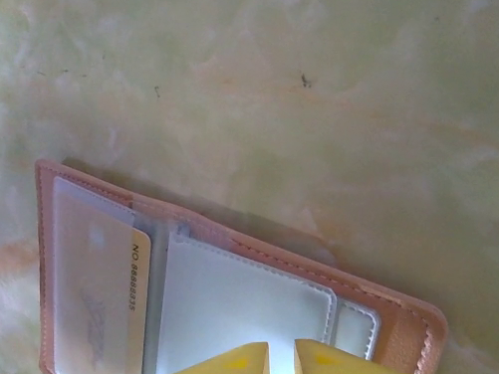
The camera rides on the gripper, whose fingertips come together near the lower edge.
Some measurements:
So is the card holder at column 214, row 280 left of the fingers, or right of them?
Left.
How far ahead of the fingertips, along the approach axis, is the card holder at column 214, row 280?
2.8 centimeters.
